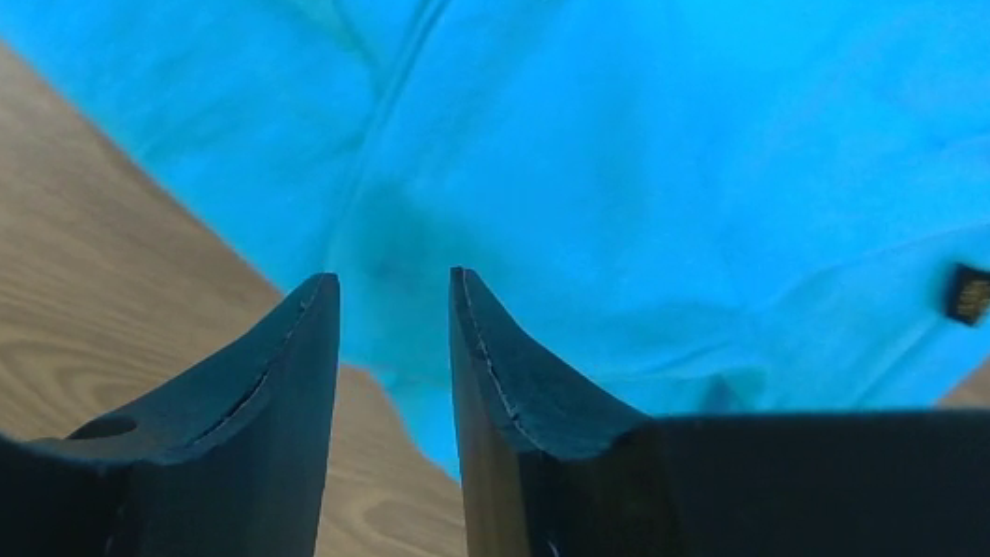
Input: hmm, the cloth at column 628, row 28... left of my hand or right? Tell me briefly.
Output: Right, as far as I can tell.
Input: hmm, the small dark size label... left of my hand or right? Tell me briefly.
Output: Right, as far as I can tell.
Input: Going 0.1 m along the direction the fingers point: short of the cloth still?
Output: nope
Input: What advance is still needed to bring the fingertips level with the small dark size label in meters? No need to be exact. Tell me briefly.
Output: The small dark size label is 0.03 m ahead.
